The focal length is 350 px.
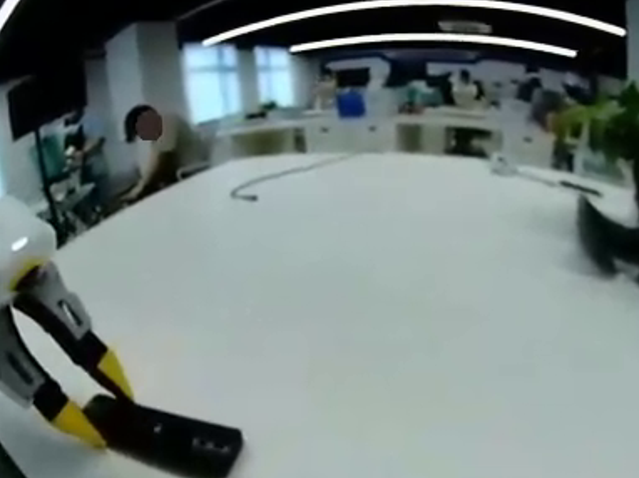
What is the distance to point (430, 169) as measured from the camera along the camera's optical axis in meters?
0.863

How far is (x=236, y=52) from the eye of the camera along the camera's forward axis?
166.77 inches

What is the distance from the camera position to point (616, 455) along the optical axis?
0.455 feet

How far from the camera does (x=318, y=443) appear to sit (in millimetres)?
197

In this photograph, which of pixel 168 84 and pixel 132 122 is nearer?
pixel 132 122

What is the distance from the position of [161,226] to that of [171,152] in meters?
1.805

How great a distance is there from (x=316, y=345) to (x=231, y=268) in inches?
7.89

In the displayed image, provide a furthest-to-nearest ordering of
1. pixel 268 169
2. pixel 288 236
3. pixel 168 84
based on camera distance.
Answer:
1. pixel 168 84
2. pixel 268 169
3. pixel 288 236

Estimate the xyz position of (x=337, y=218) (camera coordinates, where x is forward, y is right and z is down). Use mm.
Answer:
(575, 28, -34)

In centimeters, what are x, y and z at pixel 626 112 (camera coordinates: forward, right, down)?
(34.6, 42.0, -21.9)

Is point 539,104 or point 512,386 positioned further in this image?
point 539,104

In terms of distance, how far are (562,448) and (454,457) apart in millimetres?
78

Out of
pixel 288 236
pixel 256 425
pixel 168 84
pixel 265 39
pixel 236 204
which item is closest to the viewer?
pixel 256 425

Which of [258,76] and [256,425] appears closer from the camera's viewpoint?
[256,425]

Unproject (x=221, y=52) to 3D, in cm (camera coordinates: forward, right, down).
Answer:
(403.5, -128.4, -247.3)

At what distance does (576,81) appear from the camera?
3.190 meters

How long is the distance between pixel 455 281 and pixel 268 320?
7.90 inches

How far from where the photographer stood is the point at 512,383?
21.9 cm

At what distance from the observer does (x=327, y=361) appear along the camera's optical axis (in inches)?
10.60

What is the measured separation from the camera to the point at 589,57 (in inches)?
118.35

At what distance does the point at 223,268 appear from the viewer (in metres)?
0.450

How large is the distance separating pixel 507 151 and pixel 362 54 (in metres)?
3.027

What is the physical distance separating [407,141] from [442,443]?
278.3 centimetres
